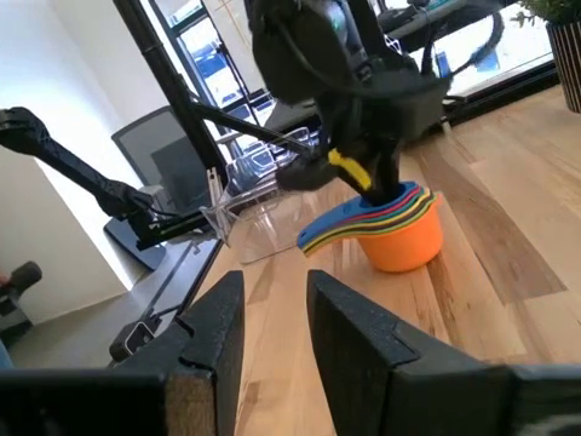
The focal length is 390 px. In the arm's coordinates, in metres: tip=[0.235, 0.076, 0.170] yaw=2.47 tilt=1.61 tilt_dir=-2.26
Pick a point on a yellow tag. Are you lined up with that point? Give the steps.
Yellow tag: at (338, 161)
Spot straight below the gripper: below the picture
Error right in the picture ≈ 0.060 m
Error up in the picture ≈ 0.230 m
Picture right, in the arm's axes = (cos(yaw), sin(yaw)) = (cos(2.47), sin(2.47)) = (-0.783, 0.622)
Picture up, in the arm's axes = (-sin(yaw), cos(yaw)) = (-0.622, -0.783)
Move = error right × picture right + error up × picture up = 0.060 × (-0.783, 0.622) + 0.230 × (-0.622, -0.783) = (-0.190, -0.143) m
Target = tip + move = (0.235, 0.076) + (-0.190, -0.143) = (0.045, -0.067) m
Distance to move = √((-0.190)² + (-0.143)²) = 0.238 m
Lined up (within 0.02 m)? 0.238 ≥ 0.02, so no
